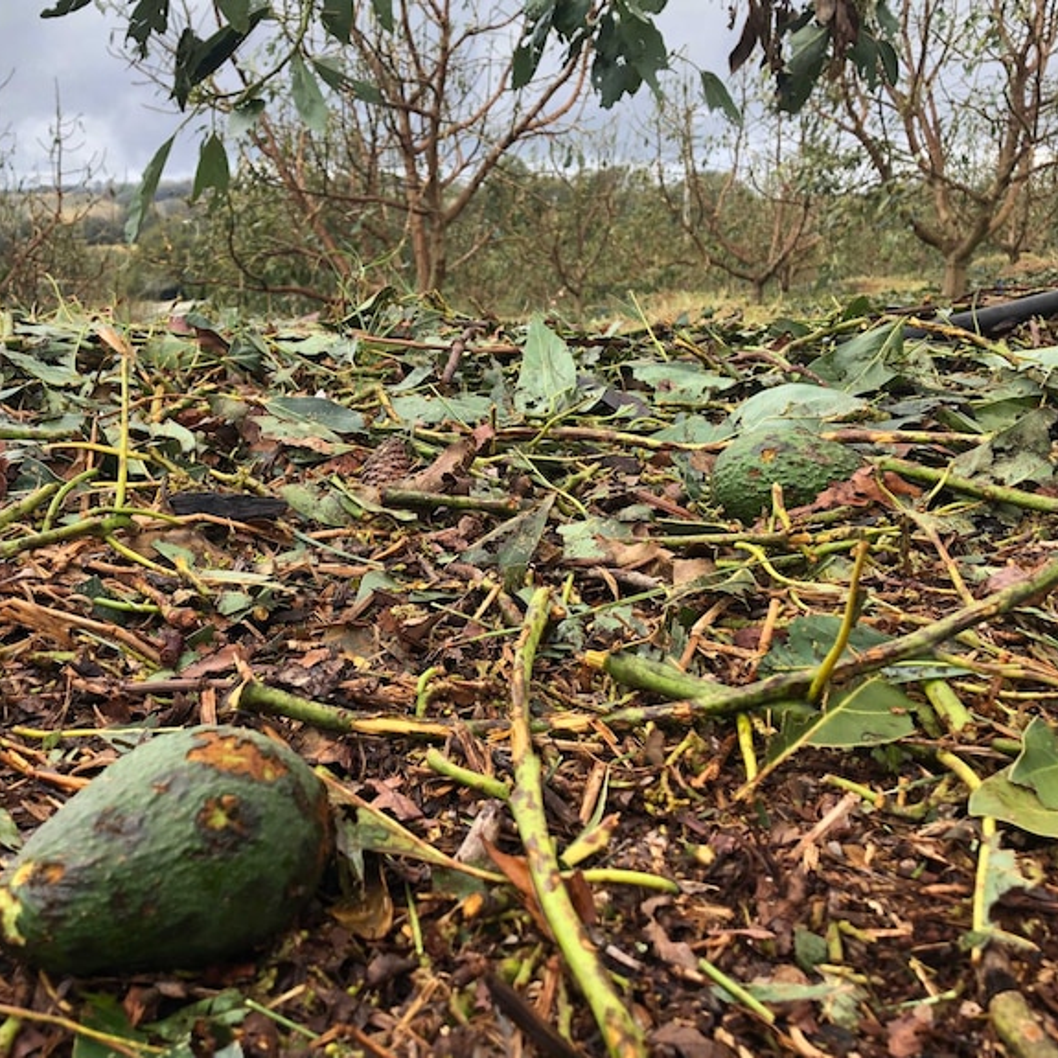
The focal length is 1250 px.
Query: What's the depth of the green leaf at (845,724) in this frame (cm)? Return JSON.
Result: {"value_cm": 41.8}
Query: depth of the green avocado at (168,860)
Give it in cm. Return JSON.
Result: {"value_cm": 35.1}
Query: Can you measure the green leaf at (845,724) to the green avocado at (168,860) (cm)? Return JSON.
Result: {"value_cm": 22.5}
